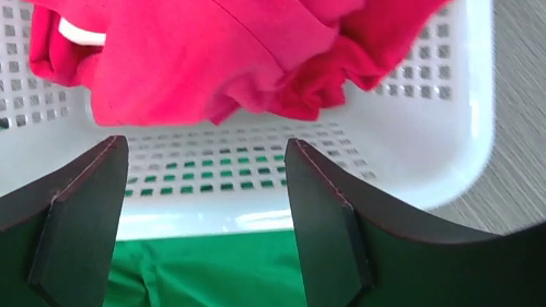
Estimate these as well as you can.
How far is the basket at pixel (416,136) beyond where the jaws currently end, along the gripper axis? -> 0.049 m
lateral delta fingertips to the basket at pixel (416,136) -> 0.114 m to the right
Find: distance between gripper tips and the green cloth at pixel (202,295). -> 0.197 m
